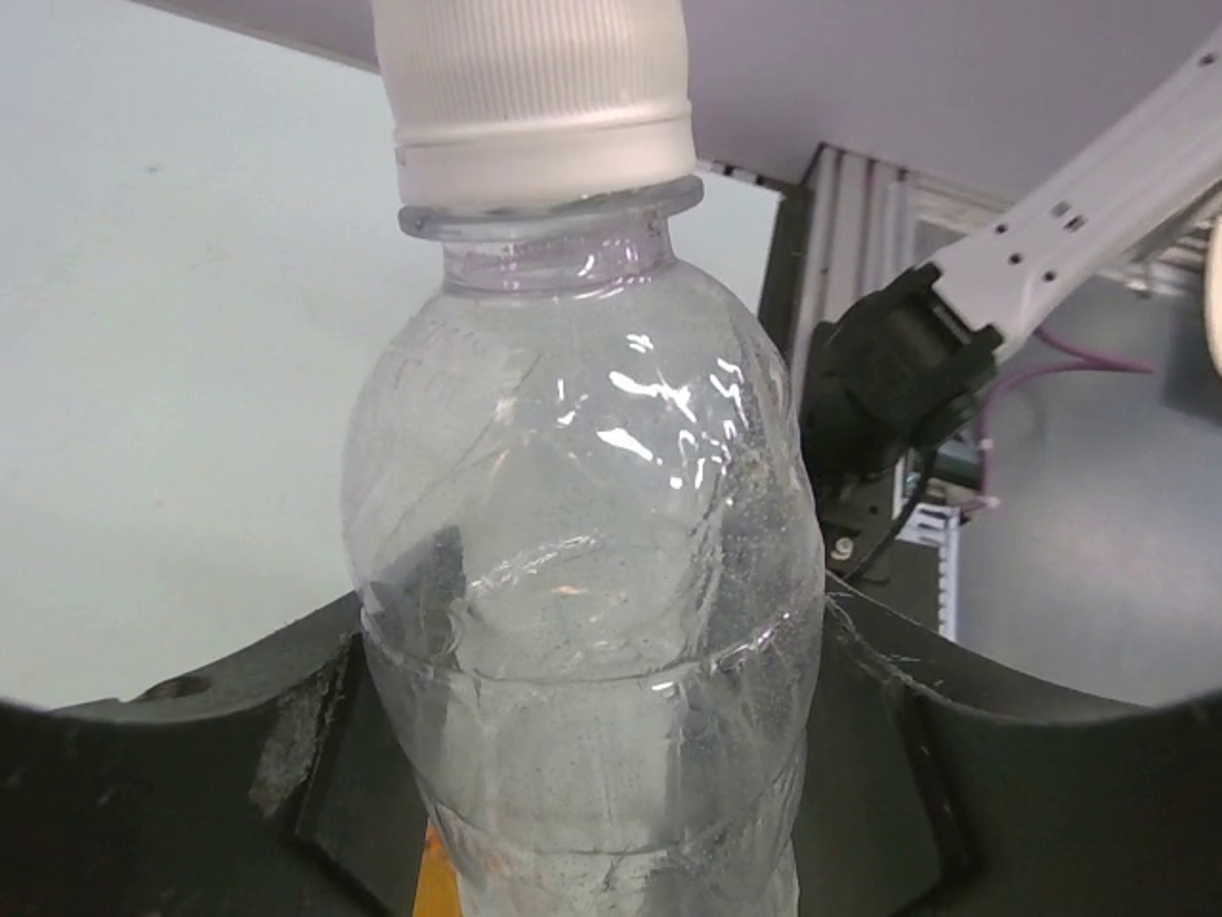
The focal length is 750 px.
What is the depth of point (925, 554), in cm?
48.9
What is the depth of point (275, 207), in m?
0.549
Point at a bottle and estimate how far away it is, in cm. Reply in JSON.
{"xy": [583, 530], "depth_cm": 7.6}
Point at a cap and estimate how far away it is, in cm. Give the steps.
Pixel: (527, 104)
Edge pixels: (392, 104), (688, 104)
Apparent span = 688 − 392 = 296 px
Real span ≈ 3.0 cm
Depth = focal length × real span ÷ apparent span = 750 × 3.0 ÷ 296 = 7.6 cm
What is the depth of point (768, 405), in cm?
9.0
